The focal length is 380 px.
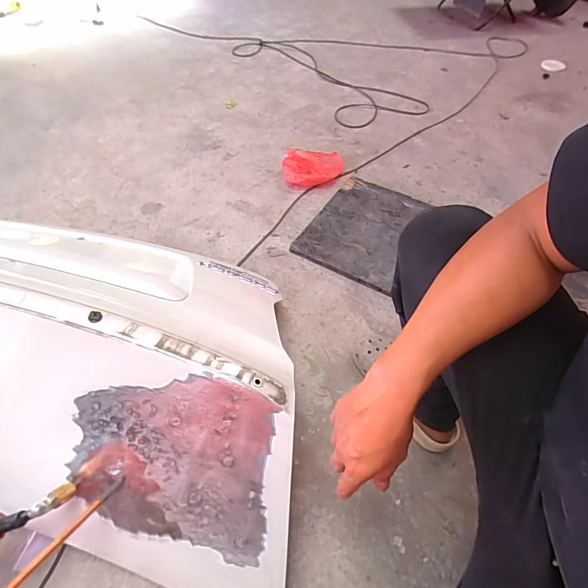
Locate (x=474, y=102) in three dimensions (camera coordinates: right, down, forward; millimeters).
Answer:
(784, -834, 1587)

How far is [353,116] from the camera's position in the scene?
145.4cm

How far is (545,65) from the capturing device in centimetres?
185.9

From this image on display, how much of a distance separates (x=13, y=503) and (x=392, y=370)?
1.842 feet

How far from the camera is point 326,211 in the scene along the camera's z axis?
3.520 ft

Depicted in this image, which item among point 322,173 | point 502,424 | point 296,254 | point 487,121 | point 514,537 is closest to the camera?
point 514,537

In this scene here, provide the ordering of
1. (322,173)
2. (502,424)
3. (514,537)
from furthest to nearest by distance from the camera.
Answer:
1. (322,173)
2. (502,424)
3. (514,537)

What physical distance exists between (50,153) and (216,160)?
482 mm

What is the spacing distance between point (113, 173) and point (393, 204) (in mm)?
825

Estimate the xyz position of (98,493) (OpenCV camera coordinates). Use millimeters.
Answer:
(-263, 268, 550)

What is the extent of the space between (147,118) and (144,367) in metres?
1.054

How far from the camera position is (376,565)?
0.615m

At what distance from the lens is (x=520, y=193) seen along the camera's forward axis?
1.198 metres

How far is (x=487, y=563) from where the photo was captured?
1.223ft

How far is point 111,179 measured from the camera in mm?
1111

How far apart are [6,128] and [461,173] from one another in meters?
1.490

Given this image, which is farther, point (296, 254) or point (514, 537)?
point (296, 254)

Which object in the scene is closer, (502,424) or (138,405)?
(502,424)

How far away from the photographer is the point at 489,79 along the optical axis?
1733 mm

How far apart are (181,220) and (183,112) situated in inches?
19.77

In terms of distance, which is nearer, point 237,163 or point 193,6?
point 237,163

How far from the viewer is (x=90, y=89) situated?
137.7cm

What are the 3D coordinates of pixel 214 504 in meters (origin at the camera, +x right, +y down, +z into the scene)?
(-0.107, 0.283, 0.545)
